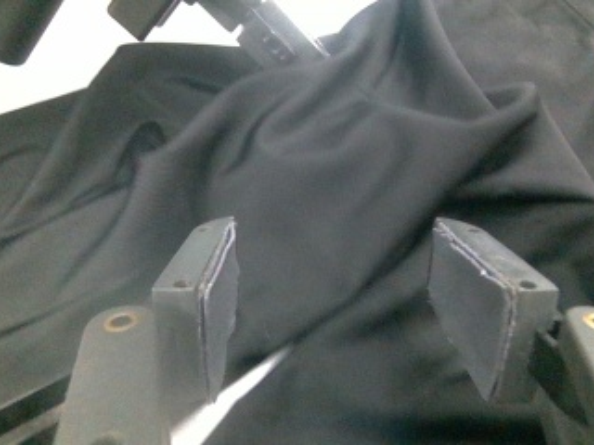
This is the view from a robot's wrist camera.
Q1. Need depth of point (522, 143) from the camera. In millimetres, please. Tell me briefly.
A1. Close to 169 mm.

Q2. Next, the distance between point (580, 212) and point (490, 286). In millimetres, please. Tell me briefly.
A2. 94 mm or so.

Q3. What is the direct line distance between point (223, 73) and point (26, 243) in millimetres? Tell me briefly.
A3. I'd say 116 mm.

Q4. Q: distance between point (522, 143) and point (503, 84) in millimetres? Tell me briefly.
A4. About 43 mm.

